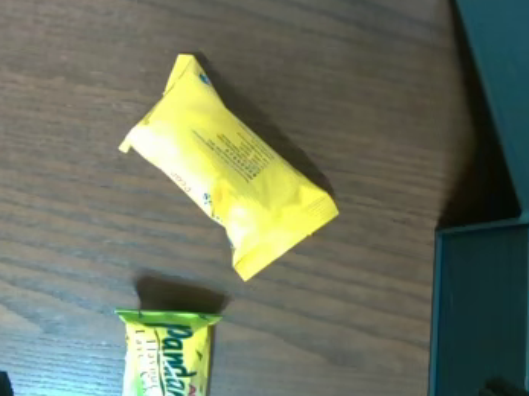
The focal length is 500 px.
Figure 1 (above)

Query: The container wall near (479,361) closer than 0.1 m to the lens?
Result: no
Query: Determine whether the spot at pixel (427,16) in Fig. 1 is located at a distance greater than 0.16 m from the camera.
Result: yes
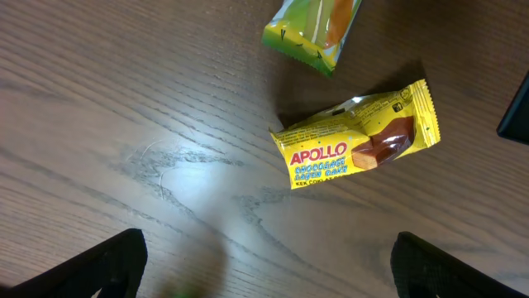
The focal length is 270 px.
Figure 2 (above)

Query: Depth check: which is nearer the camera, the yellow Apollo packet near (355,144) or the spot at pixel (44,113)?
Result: the yellow Apollo packet near (355,144)
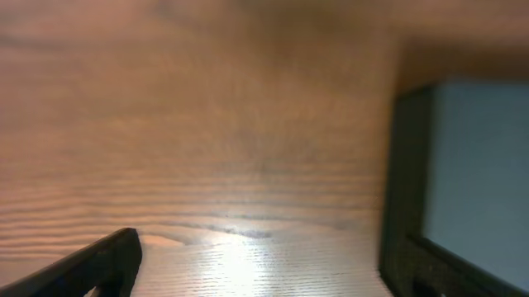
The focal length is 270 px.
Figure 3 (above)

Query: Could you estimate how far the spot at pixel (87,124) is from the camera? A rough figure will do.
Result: roughly 0.28 m
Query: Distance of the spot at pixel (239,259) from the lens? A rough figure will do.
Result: roughly 0.28 m
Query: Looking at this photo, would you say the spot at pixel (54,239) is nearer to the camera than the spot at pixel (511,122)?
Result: no
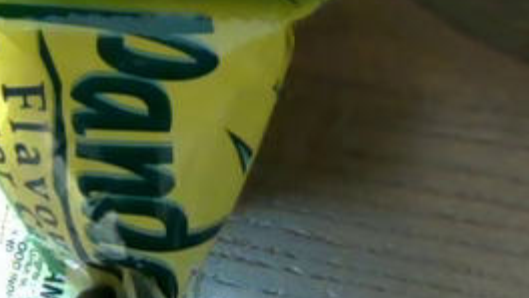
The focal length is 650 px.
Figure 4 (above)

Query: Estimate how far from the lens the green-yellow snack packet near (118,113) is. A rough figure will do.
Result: roughly 0.07 m
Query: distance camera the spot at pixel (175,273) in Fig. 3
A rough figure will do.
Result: roughly 0.28 m
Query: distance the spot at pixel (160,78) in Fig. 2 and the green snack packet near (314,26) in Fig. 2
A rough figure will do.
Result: roughly 0.11 m
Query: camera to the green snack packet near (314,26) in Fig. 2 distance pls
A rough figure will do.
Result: roughly 0.16 m
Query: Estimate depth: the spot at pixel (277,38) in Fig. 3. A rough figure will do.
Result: roughly 0.26 m
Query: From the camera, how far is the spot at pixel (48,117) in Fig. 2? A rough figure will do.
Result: roughly 0.21 m
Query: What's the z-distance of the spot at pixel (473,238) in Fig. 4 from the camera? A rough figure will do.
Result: roughly 0.12 m
